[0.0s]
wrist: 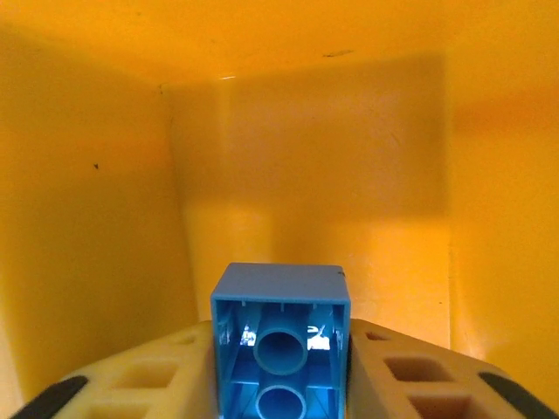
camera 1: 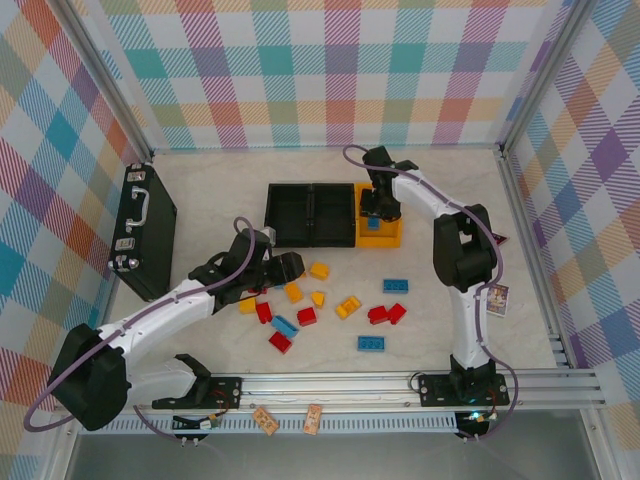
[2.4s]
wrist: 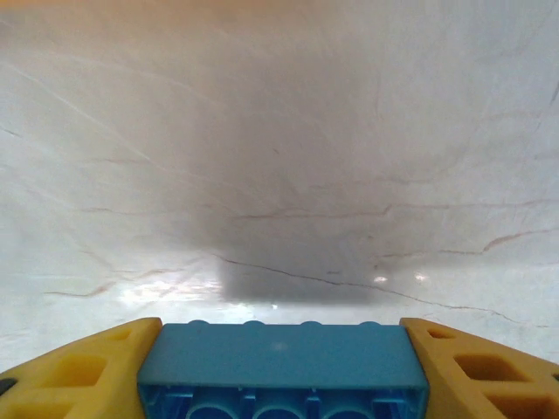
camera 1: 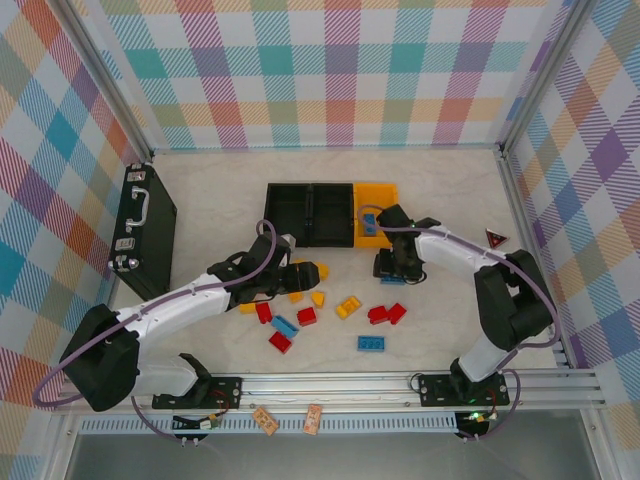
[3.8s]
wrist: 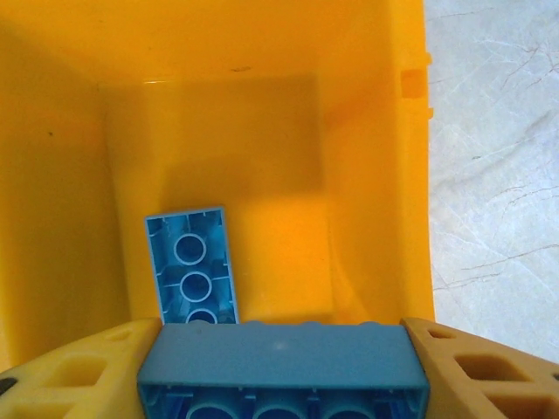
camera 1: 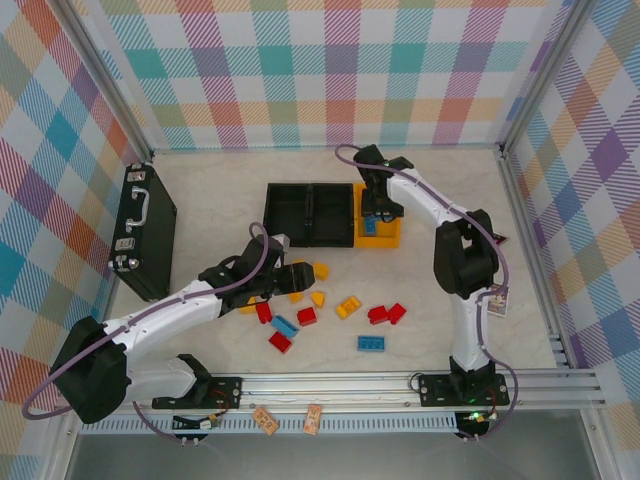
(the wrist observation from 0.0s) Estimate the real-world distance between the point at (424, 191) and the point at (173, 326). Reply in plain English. My estimate is 9.9cm.
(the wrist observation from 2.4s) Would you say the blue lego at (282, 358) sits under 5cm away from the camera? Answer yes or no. No
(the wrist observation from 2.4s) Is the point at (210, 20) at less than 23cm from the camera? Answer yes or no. Yes
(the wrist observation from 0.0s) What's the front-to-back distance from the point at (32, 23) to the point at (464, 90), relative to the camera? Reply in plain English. Looks like 3.3cm.
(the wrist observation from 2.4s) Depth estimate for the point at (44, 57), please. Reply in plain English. About 10.3cm.
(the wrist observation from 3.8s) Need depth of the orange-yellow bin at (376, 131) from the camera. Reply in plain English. The camera is 11.0cm from the orange-yellow bin at (376, 131).
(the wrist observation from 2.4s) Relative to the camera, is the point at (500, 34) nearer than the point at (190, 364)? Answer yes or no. No
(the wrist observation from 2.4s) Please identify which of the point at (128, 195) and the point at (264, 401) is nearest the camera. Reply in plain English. The point at (264, 401) is nearer the lens.
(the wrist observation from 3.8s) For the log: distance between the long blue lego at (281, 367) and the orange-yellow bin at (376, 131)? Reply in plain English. Somewhere around 7.8cm.
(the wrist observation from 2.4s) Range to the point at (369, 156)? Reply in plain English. 10.4cm from the camera.
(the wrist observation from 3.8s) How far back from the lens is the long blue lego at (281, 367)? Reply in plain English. The depth is 6.3cm.
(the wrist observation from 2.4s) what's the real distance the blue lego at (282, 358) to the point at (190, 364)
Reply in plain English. Roughly 1.9cm in a straight line.
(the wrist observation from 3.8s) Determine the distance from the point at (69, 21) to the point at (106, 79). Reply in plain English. 3.9cm or so.
